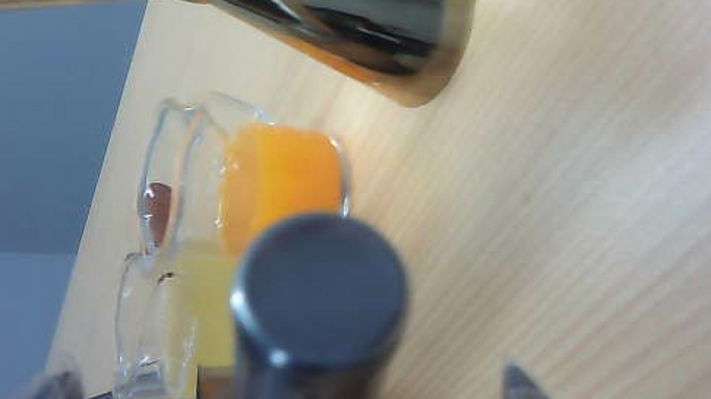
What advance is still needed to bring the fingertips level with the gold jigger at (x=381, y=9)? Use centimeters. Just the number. 10.7
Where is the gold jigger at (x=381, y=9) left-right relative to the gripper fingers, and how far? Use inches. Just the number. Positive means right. +0.5
